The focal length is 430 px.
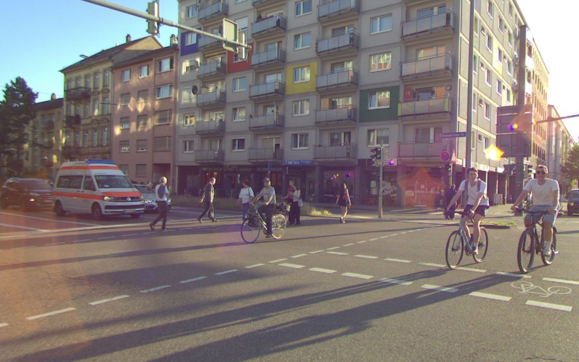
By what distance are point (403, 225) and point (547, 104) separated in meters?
64.0

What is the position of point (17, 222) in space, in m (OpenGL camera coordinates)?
(-10.35, -1.53, -16.43)

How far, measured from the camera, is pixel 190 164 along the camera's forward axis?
45861mm

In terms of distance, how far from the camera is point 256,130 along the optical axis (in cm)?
3989

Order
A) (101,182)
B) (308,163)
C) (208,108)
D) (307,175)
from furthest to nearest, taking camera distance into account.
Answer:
(208,108)
(307,175)
(308,163)
(101,182)

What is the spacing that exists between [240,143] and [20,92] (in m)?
41.4

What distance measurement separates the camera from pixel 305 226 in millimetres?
14765

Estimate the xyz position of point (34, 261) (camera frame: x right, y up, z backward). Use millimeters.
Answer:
(-5009, -1525, -8475)

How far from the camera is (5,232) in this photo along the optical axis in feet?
43.9

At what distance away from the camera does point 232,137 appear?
41.9 m

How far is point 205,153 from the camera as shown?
42.8 m

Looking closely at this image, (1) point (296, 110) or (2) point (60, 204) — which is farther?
(1) point (296, 110)

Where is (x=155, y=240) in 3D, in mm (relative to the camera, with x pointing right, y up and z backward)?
(-3487, -1500, -11170)

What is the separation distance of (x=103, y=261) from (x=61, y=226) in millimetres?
7925

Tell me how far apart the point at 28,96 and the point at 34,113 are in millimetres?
9438

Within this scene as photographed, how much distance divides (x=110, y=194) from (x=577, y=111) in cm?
2545

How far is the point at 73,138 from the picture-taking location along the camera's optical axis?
61400 mm

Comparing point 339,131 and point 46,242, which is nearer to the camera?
point 46,242

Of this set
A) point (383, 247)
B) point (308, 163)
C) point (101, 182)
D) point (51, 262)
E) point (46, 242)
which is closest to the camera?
point (51, 262)

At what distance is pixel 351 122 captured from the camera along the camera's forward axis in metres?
33.3

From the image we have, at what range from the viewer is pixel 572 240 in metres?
11.3

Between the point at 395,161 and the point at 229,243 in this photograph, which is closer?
the point at 229,243

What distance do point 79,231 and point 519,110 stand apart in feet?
85.1
